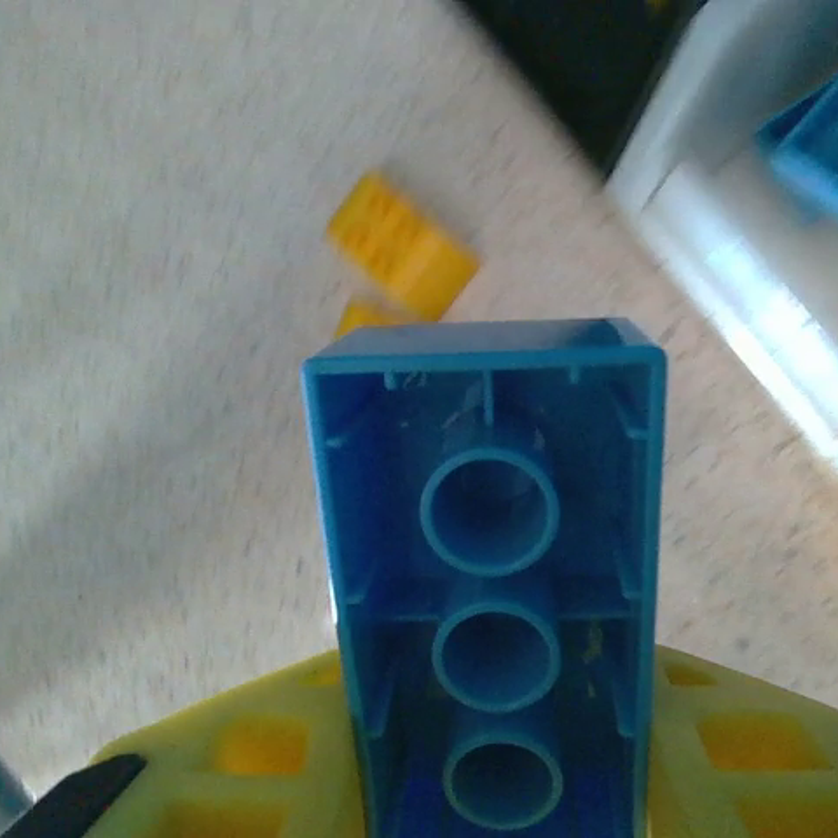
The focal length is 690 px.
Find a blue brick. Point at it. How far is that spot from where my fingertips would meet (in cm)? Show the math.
Where the fingertips would meet: at (506, 679), depth ≈ 9.3 cm
Blue brick: at (487, 453), depth ≈ 6.3 cm
Forward = object depth - fingertip depth = 6.3 - 9.3 = -3.0 cm
Right of the fingertips ≈ -0.2 cm
Down from the fingertips ≈ -3.2 cm
Straight-line distance = √(forward² + right² + down²) = √((-3.0)² + (-0.2)² + (-3.2)²) = 4.4 cm
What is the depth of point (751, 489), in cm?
23.3
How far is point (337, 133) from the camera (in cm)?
29.1
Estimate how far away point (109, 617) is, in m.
0.327
